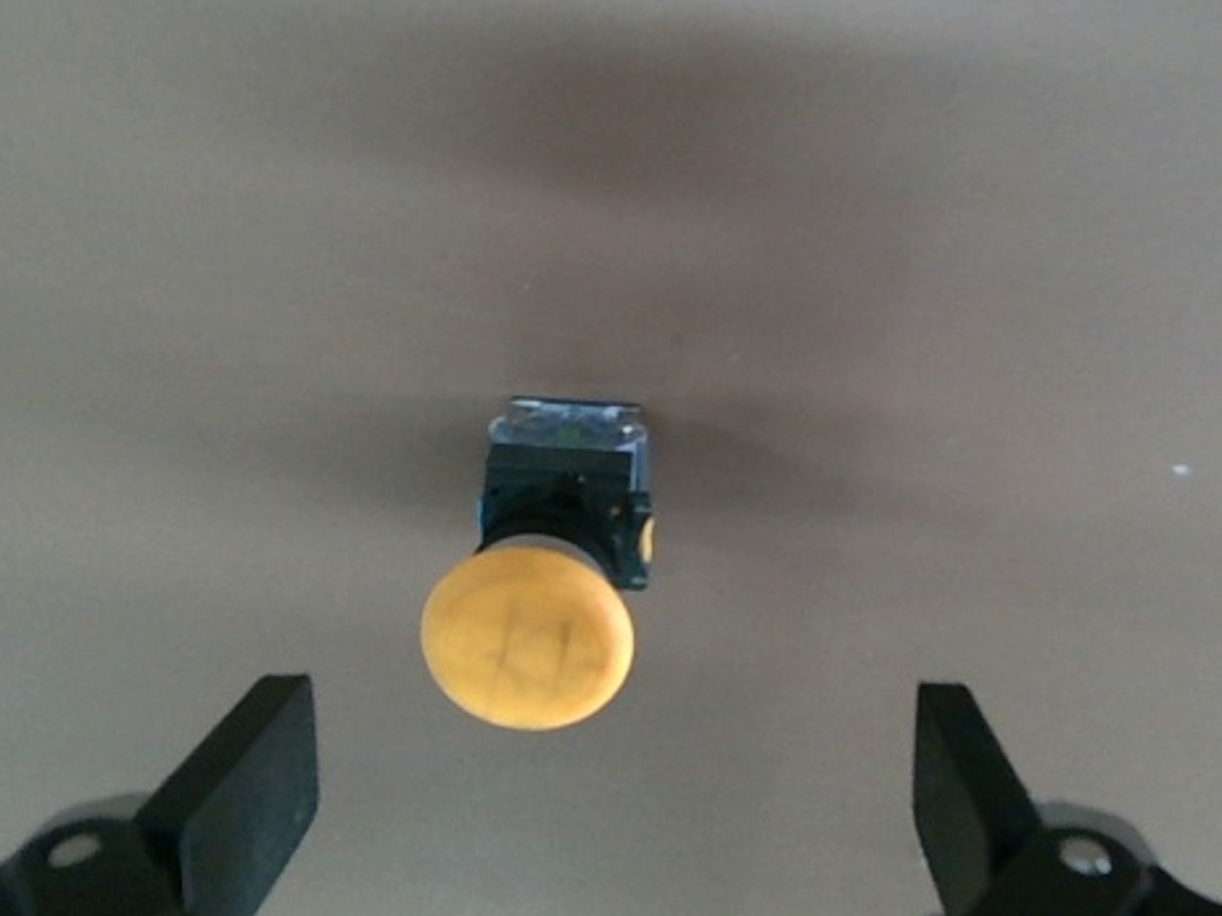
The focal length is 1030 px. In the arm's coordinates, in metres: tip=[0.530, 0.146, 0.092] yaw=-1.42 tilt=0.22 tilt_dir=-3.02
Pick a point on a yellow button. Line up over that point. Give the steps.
Yellow button: at (523, 624)
Where the gripper would land: (633, 615)
Gap right in the image: about -0.019 m
Gap up in the image: about 0.001 m
Image right, in the arm's axes = (cos(yaw), sin(yaw)) = (cos(-1.42), sin(-1.42)) = (0.150, -0.989)
Image up, in the arm's axes = (-sin(yaw), cos(yaw)) = (0.989, 0.150)
Move = gap right * image right + gap up * image up = -0.019 * (0.150, -0.989) + 0.001 * (0.989, 0.150) = (-0.002, 0.019) m
New position = tip + move = (0.530, 0.146) + (-0.002, 0.019) = (0.528, 0.165) m
Length of the move = sqrt((-0.002)^2 + 0.019^2) = 0.019 m
Lined up already (within 0.02 m)? 0.019 < 0.02, so yes
